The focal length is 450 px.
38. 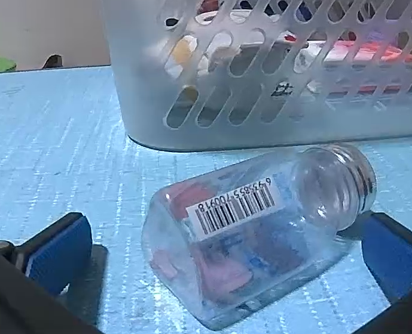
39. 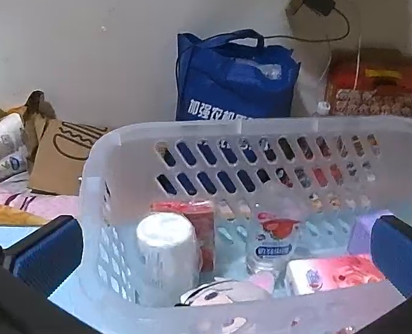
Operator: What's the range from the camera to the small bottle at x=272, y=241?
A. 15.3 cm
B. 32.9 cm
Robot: B. 32.9 cm
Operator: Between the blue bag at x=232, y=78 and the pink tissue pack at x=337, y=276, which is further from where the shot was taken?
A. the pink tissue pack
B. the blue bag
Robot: B. the blue bag
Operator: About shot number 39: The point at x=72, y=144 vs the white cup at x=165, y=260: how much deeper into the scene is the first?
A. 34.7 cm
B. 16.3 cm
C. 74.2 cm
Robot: C. 74.2 cm
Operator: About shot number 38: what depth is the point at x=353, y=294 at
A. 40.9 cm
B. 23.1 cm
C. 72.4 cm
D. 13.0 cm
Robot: D. 13.0 cm
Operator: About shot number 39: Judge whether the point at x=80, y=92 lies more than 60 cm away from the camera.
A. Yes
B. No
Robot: A. Yes
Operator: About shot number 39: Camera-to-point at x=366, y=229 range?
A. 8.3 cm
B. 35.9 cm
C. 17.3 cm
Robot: B. 35.9 cm
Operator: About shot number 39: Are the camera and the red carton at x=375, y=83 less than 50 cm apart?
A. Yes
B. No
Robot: B. No
